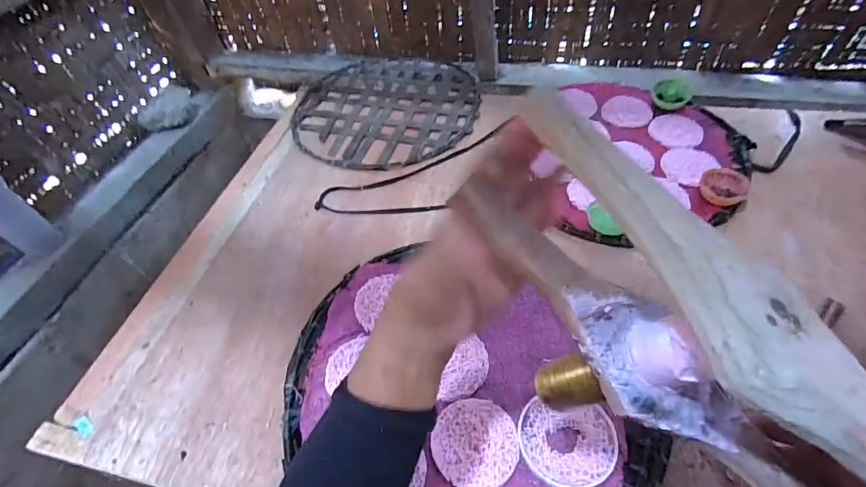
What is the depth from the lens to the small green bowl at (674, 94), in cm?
73.7
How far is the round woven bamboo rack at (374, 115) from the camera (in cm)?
77.8
